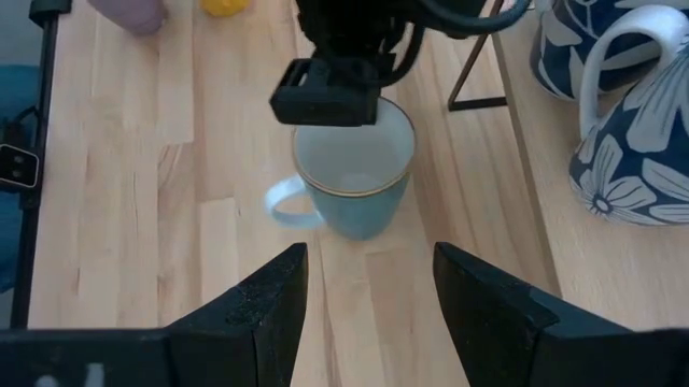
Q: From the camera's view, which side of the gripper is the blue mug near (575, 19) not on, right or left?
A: left
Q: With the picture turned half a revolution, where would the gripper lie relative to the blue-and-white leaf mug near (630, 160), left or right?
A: right
